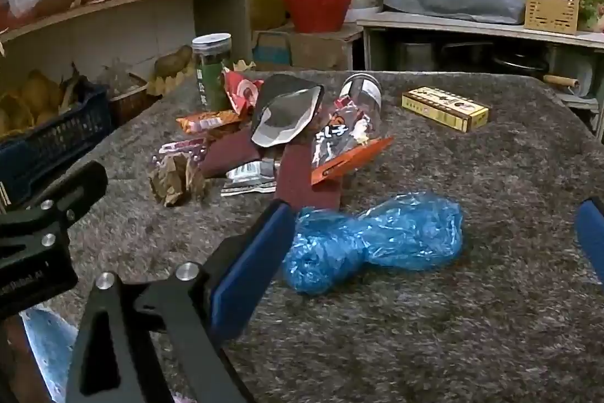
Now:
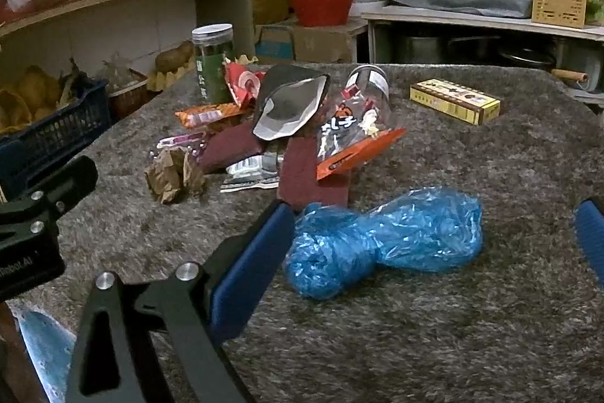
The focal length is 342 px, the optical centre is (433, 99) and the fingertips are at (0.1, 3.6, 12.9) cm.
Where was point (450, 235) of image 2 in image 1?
[432, 237]
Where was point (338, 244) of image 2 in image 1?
[329, 244]
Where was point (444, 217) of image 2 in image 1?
[427, 220]
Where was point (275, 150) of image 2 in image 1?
[272, 156]
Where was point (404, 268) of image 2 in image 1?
[390, 266]
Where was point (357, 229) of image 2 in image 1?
[347, 230]
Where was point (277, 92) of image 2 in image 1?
[273, 102]
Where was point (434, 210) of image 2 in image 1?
[418, 214]
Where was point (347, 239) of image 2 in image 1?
[337, 239]
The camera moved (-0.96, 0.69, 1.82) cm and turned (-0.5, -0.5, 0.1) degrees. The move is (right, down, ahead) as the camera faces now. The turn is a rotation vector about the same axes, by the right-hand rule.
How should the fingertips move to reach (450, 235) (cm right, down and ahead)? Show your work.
Match in image 1: (432, 237)
Lens distortion: too large to triangulate
Depth by eye ≈ 20.1 cm
Right of the camera ≈ 1.0 cm
Down from the camera ≈ 8.5 cm
Offset = (right, down, depth) - fingertips = (1.0, 8.5, 20.1) - (0.1, 3.6, 12.9) = (0.9, 4.9, 7.2) cm
Is that point where the fingertips would close? no
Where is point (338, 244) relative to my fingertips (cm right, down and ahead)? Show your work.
Match in image 1: (329, 244)
Lens distortion: too large to triangulate
Depth by eye ≈ 18.0 cm
Right of the camera ≈ -5.5 cm
Down from the camera ≈ 8.4 cm
Offset = (right, down, depth) - fingertips = (-5.5, 8.4, 18.0) - (0.1, 3.6, 12.9) = (-5.6, 4.8, 5.1) cm
Is that point where the fingertips would close? no
